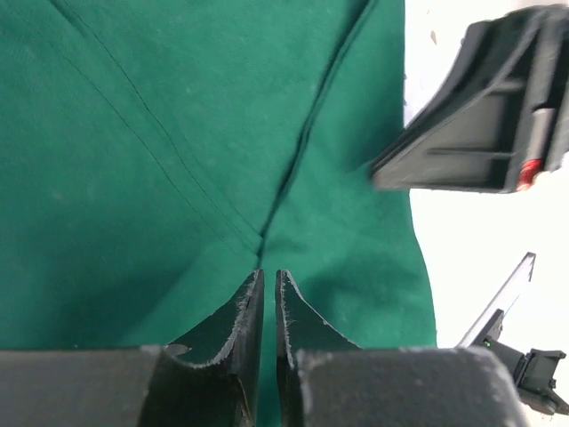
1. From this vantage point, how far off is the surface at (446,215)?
38.7 cm.
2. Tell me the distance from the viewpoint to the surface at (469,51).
21.6 cm.
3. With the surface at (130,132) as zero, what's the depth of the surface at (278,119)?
5.0 cm.
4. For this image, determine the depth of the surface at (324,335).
8.0 cm.
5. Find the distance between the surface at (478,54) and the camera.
21.1 cm.
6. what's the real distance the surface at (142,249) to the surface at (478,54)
22.3 cm.
